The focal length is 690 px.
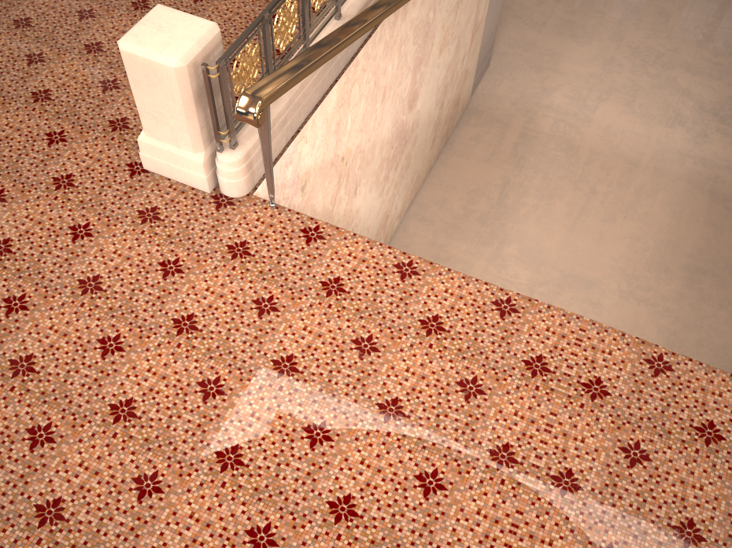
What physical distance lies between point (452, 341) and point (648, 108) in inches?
285

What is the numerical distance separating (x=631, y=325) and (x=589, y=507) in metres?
4.67

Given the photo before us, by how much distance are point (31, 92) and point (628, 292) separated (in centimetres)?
592

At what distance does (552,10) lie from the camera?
1070 centimetres

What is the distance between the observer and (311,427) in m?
3.19

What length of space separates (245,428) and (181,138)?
5.39ft

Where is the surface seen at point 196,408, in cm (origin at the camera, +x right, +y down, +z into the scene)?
(-80, 63, 323)

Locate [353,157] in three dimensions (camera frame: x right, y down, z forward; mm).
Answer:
(-100, -899, 5583)

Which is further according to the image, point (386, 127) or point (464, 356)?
point (386, 127)

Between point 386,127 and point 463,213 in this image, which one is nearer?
point 386,127

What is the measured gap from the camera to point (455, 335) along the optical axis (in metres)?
3.54

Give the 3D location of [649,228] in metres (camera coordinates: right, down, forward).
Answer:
(3.30, -0.53, 8.12)

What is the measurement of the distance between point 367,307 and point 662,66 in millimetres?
8159

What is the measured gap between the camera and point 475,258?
305 inches

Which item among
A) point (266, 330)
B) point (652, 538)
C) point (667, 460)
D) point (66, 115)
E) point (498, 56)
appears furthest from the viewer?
point (498, 56)

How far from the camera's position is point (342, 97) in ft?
16.1

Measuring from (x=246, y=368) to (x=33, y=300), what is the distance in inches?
46.2

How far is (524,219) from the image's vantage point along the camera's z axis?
8131 millimetres

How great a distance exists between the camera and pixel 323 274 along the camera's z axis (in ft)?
12.3

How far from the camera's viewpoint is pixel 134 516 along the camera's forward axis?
9.51 feet

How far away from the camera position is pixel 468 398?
331 cm

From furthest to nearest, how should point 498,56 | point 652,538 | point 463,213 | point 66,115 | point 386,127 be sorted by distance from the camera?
point 498,56 → point 463,213 → point 386,127 → point 66,115 → point 652,538

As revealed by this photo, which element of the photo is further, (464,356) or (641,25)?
(641,25)
